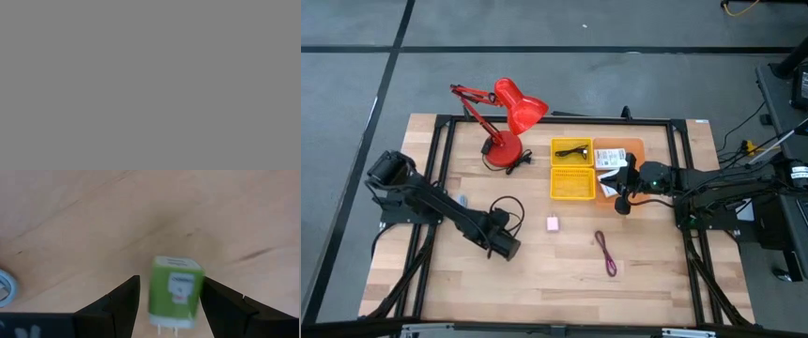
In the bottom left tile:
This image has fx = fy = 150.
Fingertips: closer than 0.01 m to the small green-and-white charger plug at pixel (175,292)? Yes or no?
No.
